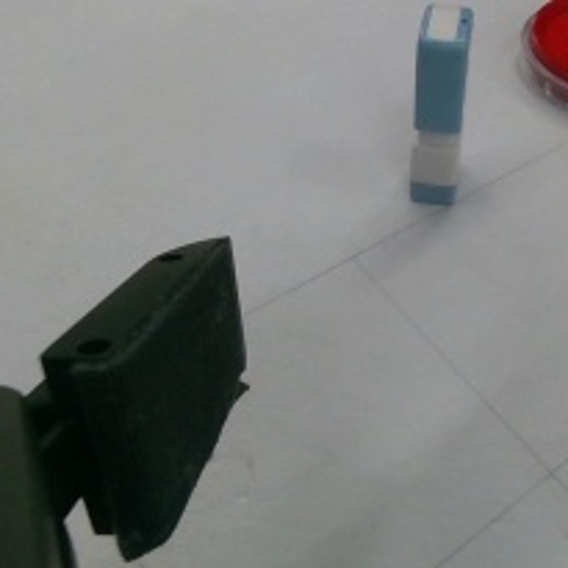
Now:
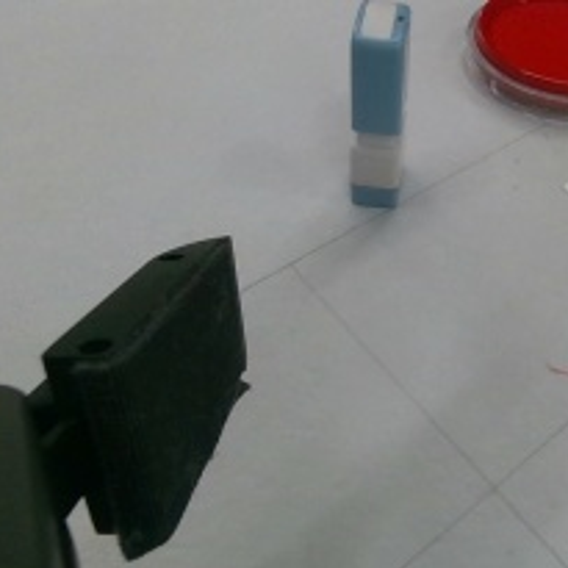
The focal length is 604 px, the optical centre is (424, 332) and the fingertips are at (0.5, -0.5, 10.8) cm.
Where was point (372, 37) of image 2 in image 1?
[438, 38]
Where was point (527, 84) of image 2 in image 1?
out of view
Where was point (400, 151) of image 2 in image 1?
[458, 149]
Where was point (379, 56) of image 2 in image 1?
[443, 57]
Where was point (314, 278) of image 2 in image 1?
[375, 271]
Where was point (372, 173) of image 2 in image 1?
[432, 170]
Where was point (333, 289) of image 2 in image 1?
[394, 281]
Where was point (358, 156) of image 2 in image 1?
[419, 154]
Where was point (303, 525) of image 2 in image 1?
[366, 502]
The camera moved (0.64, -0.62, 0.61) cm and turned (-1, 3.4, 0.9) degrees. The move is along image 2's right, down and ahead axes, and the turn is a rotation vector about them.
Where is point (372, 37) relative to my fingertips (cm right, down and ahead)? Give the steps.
In image 1: (438, 38)
Lens distortion: small
Corrected for the turn = (438, 38) rotated by (1, -3.4, -0.9) degrees = (397, 25)
Shift in x = 397 - 372 = 25 px
Pixels from centre = 397 - 424 = -27 px
Depth = (focal length * move right - pixels from centre * move ahead) / shift = (604 * 0.64 - (-27) * 0.61) / 25 = (386.56 - (-16.47)) / 25 = 403.03 / 25 = 16.1 cm
Right of the camera = (x - centre x) * depth / focal length = (372 - 424) * 16.1 / 604 = -1.4 cm
Down from the camera = (y - centre y) * depth / focal length = (37 - 332) * 16.1 / 604 = -7.9 cm
Offset = (right, down, depth) - fingertips = (-1.4, -7.9, 16.1) - (0.5, -0.5, 10.8) = (-1.9, -7.4, 5.3) cm
Would closing now pinch that exact spot? no
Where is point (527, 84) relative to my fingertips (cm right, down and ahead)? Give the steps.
In image 1: out of view, so can't triangulate
Depth ≈ 22.9 cm
Right of the camera = (x - centre x) * depth / focal length = (527 - 424) * 22.9 / 604 = 3.9 cm
Down from the camera = (y - centre y) * depth / focal length = (84 - 332) * 22.9 / 604 = -9.4 cm
Offset = (right, down, depth) - fingertips = (3.9, -9.4, 22.9) - (0.5, -0.5, 10.8) = (3.4, -8.9, 12.1) cm
Would closing now pinch that exact spot? no
